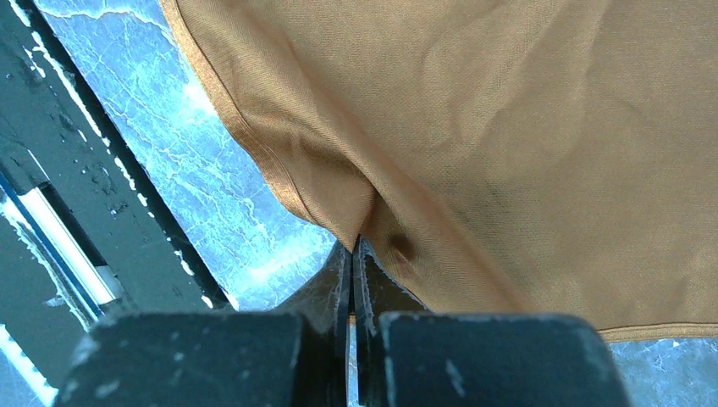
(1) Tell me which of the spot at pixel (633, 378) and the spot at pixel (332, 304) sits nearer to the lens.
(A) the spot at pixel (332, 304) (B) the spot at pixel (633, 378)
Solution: (A)
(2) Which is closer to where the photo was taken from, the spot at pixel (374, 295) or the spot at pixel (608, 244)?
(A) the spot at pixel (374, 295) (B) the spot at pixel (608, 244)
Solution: (A)
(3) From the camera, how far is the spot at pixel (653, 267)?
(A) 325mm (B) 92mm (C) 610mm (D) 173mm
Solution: (D)
